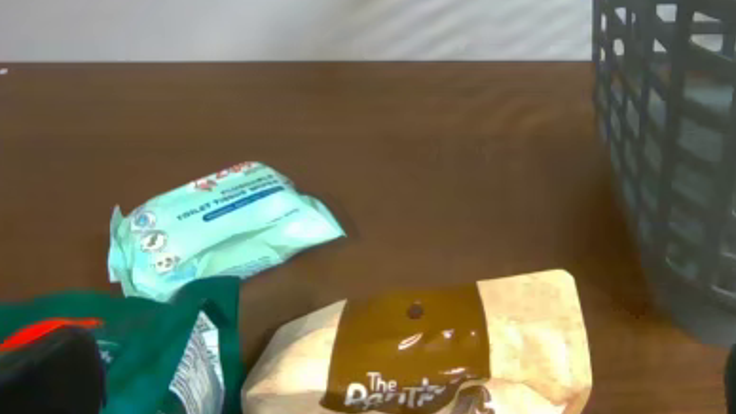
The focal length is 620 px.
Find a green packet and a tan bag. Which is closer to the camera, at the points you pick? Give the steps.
Green packet: pixel (224, 226), depth ~ 34.3 cm
Tan bag: pixel (418, 384), depth ~ 24.4 cm
Comparison: 24.4 < 34.3
Closer: tan bag
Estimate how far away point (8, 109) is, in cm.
55.2
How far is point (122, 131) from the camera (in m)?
0.510
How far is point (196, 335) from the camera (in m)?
0.233
